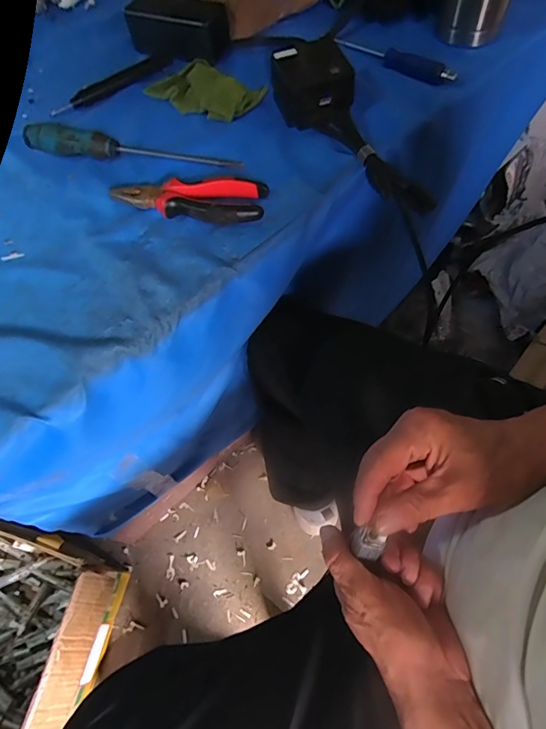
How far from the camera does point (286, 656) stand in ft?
1.162

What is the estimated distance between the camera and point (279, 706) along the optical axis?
327 millimetres

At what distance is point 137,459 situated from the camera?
60.9 centimetres

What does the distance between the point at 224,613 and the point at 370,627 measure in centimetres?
65.5

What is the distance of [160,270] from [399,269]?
279 mm

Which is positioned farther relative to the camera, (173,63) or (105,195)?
(173,63)

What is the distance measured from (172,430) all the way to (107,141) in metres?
0.379

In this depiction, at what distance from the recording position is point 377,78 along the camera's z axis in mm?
493

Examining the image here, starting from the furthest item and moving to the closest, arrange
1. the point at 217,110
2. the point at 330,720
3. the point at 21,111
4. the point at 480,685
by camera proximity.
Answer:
the point at 21,111 → the point at 217,110 → the point at 330,720 → the point at 480,685

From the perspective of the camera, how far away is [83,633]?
67.1 cm

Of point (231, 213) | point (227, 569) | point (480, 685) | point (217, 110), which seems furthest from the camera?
point (227, 569)

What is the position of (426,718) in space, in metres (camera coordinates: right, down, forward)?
(0.089, 0.206, 0.245)

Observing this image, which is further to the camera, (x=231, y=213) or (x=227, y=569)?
(x=227, y=569)

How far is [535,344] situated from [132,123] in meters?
0.763

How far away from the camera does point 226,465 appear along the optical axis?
3.099ft

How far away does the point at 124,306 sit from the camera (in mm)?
378

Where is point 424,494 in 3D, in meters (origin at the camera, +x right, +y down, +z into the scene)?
(0.099, 0.085, 0.276)

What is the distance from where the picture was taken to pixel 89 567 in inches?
27.52

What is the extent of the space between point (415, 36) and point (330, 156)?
0.763 ft

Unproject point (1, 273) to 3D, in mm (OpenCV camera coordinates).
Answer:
(-266, -89, 412)

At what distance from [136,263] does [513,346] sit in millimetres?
810

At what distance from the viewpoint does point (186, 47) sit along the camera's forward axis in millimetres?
537

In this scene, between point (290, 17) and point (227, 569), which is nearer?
point (290, 17)
